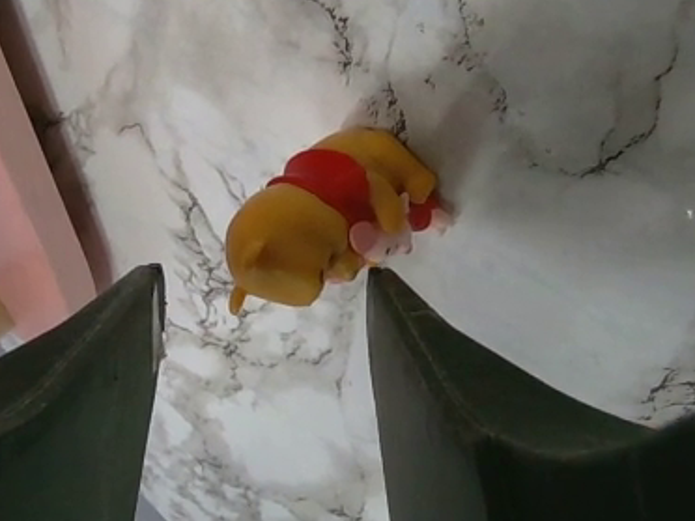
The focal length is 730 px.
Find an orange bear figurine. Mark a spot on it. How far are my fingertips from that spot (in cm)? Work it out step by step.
Where the fingertips would meet: pixel (263, 282), depth ≈ 14.9 cm
Orange bear figurine: pixel (346, 204), depth ≈ 15.2 cm
Forward = object depth - fingertip depth = 15.2 - 14.9 = 0.3 cm
Right of the fingertips ≈ 1.7 cm
Down from the fingertips ≈ -1.6 cm
Straight-line distance = √(forward² + right² + down²) = √(0.3² + 1.7² + (-1.6)²) = 2.4 cm
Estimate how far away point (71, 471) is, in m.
0.089
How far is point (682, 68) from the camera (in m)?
0.116
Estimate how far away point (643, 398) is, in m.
0.163
